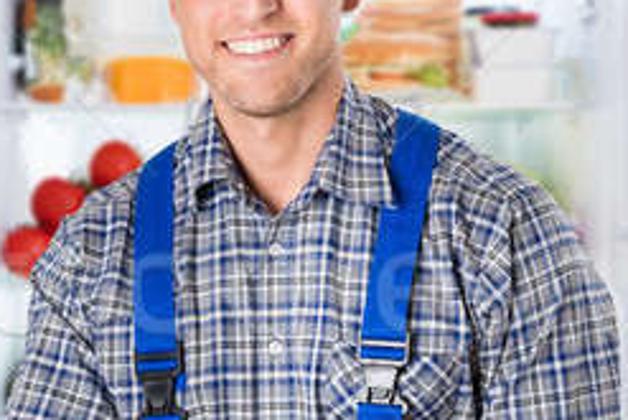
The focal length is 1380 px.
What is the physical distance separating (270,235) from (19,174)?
957 millimetres

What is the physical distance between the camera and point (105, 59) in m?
2.02

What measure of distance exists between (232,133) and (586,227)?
0.89m

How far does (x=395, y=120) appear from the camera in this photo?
1.26 metres

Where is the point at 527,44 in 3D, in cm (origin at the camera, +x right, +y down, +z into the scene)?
(31, -24, 202)

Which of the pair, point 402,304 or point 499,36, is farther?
point 499,36

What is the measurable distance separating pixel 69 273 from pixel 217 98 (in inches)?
8.0

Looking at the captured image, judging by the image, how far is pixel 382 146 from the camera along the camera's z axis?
4.02 ft

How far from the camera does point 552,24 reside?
2.06 m

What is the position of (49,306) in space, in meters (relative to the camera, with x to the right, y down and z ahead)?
(-0.24, 0.09, 1.23)

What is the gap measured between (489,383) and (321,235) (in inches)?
7.5

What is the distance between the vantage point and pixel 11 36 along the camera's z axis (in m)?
2.03

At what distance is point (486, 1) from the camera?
2.09m

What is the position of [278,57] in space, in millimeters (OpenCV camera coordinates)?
(-30, -125, 1147)

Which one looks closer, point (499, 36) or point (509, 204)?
point (509, 204)

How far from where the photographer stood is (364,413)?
3.67 ft

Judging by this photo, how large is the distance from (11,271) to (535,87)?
2.60 feet

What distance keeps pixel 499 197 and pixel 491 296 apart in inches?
3.5

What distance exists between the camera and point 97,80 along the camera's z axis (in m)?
2.03

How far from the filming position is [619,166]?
197cm

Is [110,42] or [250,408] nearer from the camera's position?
[250,408]
